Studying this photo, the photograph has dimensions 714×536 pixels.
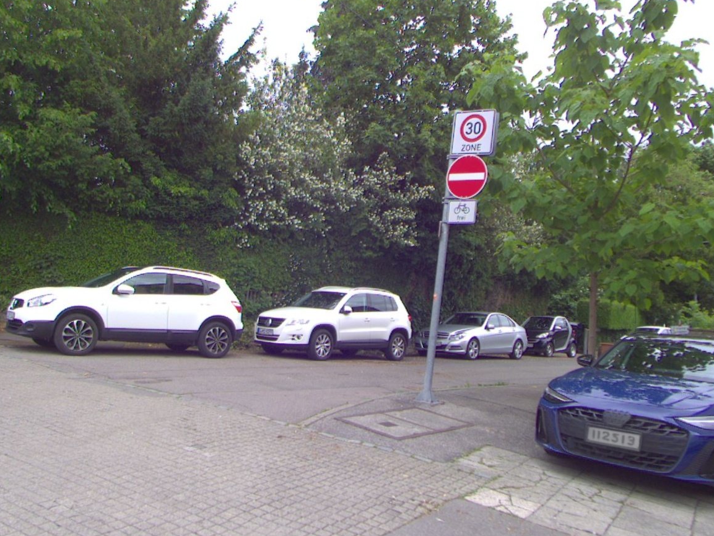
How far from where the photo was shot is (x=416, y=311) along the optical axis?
756 inches

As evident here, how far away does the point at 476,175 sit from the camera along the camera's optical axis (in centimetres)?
856

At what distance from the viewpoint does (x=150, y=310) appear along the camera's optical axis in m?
10.7

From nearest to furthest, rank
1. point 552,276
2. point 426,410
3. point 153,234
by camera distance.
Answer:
1. point 426,410
2. point 552,276
3. point 153,234

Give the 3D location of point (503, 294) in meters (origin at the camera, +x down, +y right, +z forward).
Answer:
(1.00, 5.52, 23.54)

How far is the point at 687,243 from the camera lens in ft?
26.7

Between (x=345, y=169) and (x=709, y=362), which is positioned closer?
(x=709, y=362)

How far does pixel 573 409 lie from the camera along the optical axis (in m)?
6.02

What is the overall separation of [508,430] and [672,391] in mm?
2208

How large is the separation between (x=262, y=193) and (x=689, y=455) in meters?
10.8

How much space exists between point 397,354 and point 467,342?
3.05 metres

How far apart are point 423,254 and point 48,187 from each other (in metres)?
9.80

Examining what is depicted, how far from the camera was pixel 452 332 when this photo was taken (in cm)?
1736

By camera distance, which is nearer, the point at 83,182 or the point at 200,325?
the point at 200,325

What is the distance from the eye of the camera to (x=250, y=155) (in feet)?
44.9

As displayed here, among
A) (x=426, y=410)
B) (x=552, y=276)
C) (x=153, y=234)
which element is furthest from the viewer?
(x=153, y=234)

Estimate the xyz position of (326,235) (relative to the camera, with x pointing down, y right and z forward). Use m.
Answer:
(-0.82, -0.83, 15.97)

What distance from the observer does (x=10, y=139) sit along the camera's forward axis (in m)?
11.1

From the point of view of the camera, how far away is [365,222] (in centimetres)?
1617

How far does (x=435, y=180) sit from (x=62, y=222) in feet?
30.2

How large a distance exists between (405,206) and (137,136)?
22.4 feet

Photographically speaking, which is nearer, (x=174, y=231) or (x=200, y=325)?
(x=200, y=325)

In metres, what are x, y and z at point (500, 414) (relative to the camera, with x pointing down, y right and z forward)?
(1.93, 1.95, 8.41)
